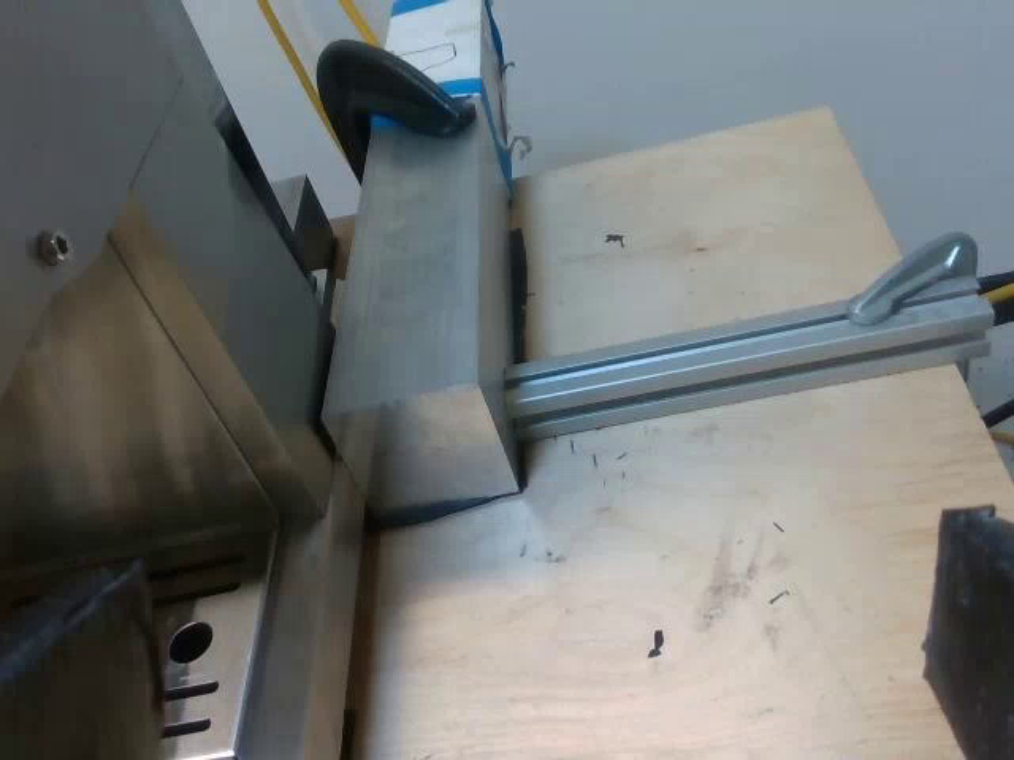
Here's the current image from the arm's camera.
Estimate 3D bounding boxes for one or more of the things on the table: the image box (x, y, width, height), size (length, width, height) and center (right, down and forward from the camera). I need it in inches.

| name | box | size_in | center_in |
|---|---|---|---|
| aluminum extrusion bar | [507, 277, 486, 162] | [9.2, 1.1, 1.2] | [4.7, -0.3, 19.4] |

